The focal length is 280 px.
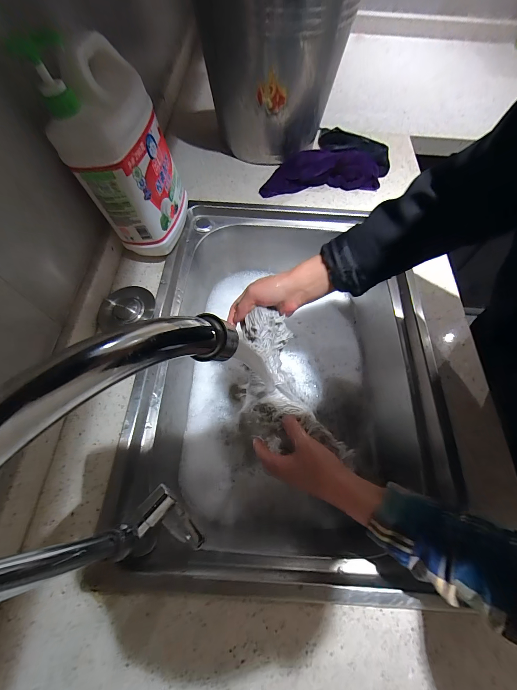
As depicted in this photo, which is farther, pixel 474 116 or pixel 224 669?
pixel 474 116

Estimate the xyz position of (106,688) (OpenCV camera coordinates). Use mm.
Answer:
(-142, 319, 264)

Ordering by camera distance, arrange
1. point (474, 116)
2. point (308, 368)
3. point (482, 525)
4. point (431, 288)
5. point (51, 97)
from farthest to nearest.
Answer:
point (474, 116)
point (308, 368)
point (431, 288)
point (51, 97)
point (482, 525)

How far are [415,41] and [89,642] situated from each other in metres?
1.520

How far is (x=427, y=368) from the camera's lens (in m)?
0.427

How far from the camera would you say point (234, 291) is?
0.652 metres

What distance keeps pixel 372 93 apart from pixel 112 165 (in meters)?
0.813

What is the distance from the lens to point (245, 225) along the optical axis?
55.8 centimetres

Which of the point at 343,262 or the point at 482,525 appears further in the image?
the point at 343,262

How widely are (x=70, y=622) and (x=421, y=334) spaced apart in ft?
1.825

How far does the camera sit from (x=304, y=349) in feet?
1.931

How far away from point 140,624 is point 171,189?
0.544 m

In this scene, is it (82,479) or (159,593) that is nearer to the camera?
(159,593)

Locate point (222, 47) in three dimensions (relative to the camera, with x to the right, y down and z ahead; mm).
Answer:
(-63, -519, 496)

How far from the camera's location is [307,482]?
0.319m

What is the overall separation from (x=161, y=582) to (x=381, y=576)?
23.7 centimetres

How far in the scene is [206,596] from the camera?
0.297m

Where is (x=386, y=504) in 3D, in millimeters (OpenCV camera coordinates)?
(128, 159, 284)

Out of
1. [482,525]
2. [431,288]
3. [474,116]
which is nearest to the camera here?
[482,525]

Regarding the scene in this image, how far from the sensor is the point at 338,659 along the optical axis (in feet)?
0.908

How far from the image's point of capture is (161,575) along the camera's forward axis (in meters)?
0.301

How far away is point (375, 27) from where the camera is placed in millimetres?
878

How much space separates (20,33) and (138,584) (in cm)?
55.8
